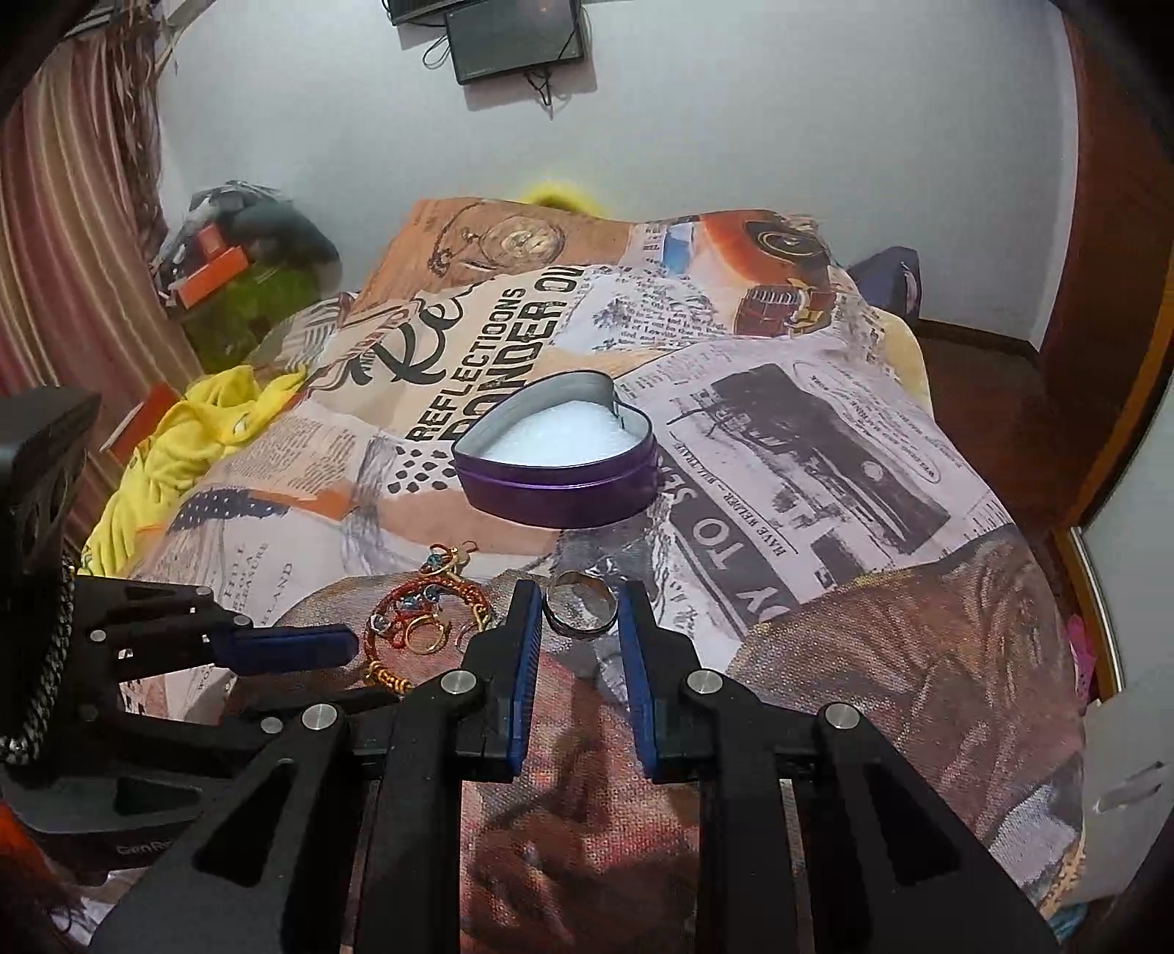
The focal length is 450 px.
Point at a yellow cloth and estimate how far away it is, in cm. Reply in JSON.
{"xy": [226, 409], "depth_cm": 55.6}
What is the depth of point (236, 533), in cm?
21.4
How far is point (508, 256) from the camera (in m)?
0.604
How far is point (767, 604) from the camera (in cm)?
16.0
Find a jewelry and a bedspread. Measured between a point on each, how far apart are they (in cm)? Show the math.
Jewelry: at (572, 577), depth ≈ 13.4 cm
Bedspread: at (825, 548), depth ≈ 17.2 cm
Offset in the image plane ≈ 10.9 cm
Depth offset = 17.2 − 13.4 = 3.8 cm
Straight-line distance = √(offset in the image plane² + depth offset²) = √(10.9² + 3.8²) = 11.5 cm
